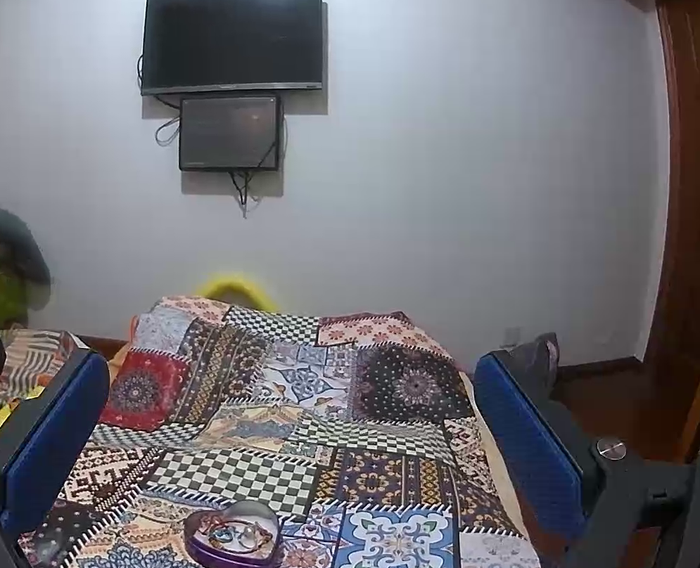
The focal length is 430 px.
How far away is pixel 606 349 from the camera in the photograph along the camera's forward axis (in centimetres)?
198.3

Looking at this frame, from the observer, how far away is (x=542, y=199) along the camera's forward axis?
174.8 centimetres

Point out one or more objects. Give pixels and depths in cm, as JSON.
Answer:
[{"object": "patchwork cloth", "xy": [372, 402], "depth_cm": 87.8}]

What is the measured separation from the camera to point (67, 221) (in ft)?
5.296

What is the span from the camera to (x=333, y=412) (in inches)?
32.66

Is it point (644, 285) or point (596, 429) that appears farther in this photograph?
point (644, 285)

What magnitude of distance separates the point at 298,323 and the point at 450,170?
952 millimetres

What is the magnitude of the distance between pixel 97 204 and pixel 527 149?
1.862 m

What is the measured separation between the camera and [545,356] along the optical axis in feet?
5.464

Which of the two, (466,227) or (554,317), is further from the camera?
(554,317)

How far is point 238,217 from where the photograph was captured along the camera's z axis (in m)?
1.676

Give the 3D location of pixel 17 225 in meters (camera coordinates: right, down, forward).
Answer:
(-1.397, -0.215, 1.434)

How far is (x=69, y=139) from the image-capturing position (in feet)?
4.995

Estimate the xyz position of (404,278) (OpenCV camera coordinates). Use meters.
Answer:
(0.224, -0.020, 1.791)

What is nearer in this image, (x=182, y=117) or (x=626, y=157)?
(x=182, y=117)

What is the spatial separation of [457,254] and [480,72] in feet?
2.512

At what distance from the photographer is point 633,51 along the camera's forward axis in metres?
1.598

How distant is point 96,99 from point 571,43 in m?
2.142
